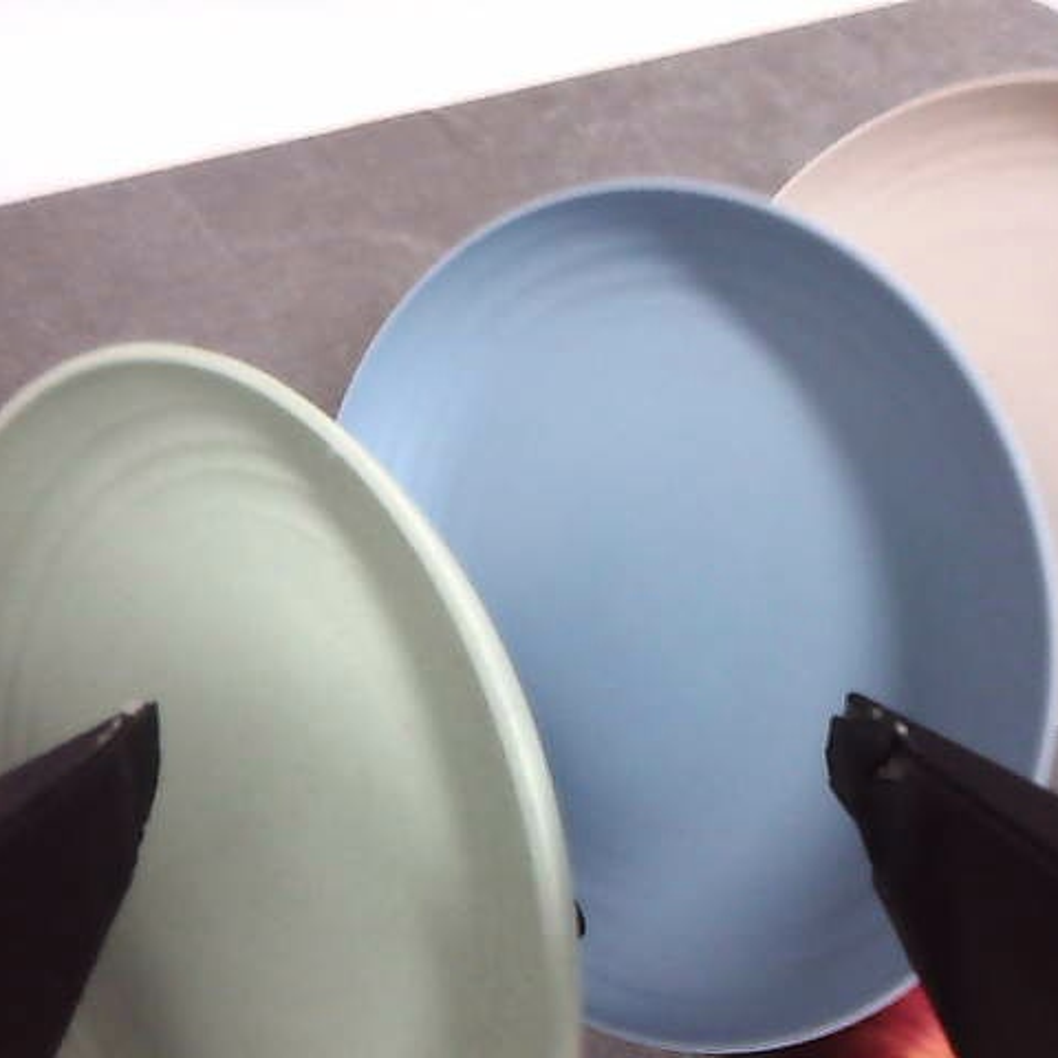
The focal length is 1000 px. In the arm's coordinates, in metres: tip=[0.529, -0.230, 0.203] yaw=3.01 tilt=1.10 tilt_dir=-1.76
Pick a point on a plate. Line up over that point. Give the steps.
Plate: pixel (717, 479)
Spot straight below the gripper: (477, 840)
Gap right in the picture ≈ 0.057 m
Gap up in the picture ≈ 0.097 m
Picture right, in the arm's axes = (cos(yaw), sin(yaw)) = (cos(3.01), sin(3.01)) = (-0.991, 0.131)
Picture up, in the arm's axes = (-sin(yaw), cos(yaw)) = (-0.131, -0.991)
Move = gap right * picture right + gap up * picture up = 0.057 * (-0.991, 0.131) + 0.097 * (-0.131, -0.991) = (-0.069, -0.089) m
Target = tip + move = (0.529, -0.230) + (-0.069, -0.089) = (0.460, -0.319) m
Distance to move = sqrt((-0.069)^2 + (-0.089)^2) = 0.113 m
Lined up to begin with (within 0.02 m)? 0.113 >= 0.02, so no
